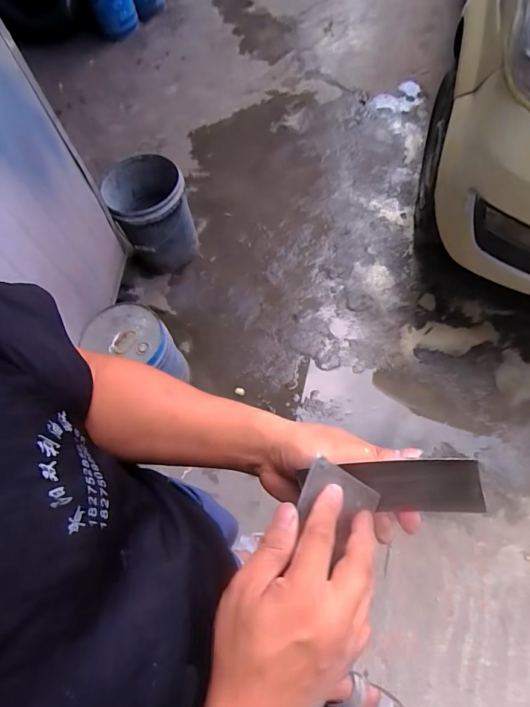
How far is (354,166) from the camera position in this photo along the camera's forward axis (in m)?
2.105

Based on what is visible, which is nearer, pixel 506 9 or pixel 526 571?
pixel 506 9

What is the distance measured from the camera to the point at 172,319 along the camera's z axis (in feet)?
5.707

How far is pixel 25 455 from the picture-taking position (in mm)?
234

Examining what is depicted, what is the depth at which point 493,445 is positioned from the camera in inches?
56.69

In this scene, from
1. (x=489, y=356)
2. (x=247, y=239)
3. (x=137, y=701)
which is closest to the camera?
(x=137, y=701)

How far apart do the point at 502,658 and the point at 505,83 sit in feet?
4.790

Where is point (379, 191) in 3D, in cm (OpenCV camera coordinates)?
(56.5, -79.4, 201.9)

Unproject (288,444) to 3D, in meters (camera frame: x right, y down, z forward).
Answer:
(0.018, 0.072, 0.326)

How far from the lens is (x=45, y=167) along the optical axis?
1061 mm

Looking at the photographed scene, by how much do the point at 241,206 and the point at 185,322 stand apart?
721mm

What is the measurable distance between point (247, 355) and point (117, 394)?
4.113 ft

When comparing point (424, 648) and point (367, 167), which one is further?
point (367, 167)

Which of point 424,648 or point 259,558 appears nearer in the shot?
point 259,558

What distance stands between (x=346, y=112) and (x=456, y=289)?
1252 mm

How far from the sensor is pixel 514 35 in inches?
35.35

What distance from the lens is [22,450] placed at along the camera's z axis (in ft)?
0.769

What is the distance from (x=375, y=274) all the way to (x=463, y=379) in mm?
577

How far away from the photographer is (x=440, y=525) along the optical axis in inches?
52.93

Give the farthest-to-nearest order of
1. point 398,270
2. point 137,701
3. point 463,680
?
point 398,270 → point 463,680 → point 137,701

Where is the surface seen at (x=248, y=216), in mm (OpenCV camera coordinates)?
(-82, -672, 2019)

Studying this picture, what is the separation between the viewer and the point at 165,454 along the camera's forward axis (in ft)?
1.229

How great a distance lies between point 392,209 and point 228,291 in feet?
2.900
